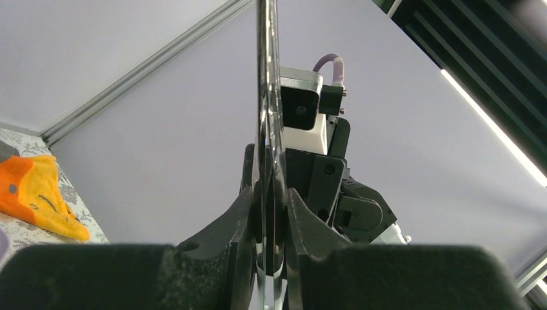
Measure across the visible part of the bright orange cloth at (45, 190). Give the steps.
Physical size ≈ 14.5 cm
Endpoints: (45, 155), (45, 229)
Size in the image = 229 − 155 = 74 px
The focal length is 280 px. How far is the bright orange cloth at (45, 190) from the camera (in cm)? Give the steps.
Distance = focal length × physical size / size in the image = 280 × 14.5 / 74 = 54.9 cm
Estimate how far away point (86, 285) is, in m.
0.03
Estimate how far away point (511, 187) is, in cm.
72.0
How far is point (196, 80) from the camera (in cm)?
79.2
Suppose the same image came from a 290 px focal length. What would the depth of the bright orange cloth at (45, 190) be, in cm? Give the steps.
Distance = focal length × physical size / size in the image = 290 × 14.5 / 74 = 56.8 cm
